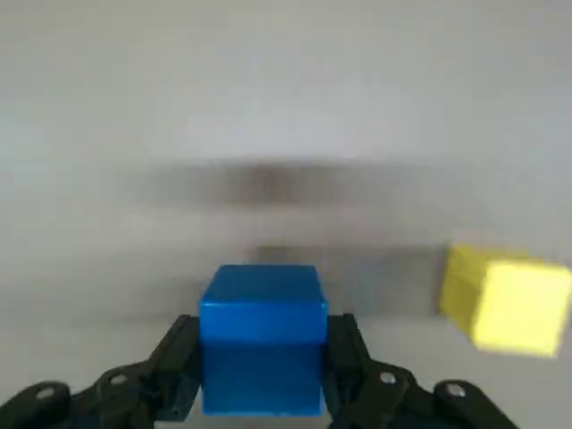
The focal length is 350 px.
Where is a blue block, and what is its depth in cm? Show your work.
Position in the image: (261, 335)
Opposite edges: (200, 340), (325, 340)
Size in pixels = 325 - 200 = 125 px
Physical size: about 4.3 cm
Distance from the camera = focal length * physical size / size in pixels = 350 * 4.3 / 125 = 12.0 cm
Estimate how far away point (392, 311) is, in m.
0.25
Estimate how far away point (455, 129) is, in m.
0.23
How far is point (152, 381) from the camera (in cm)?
9.8
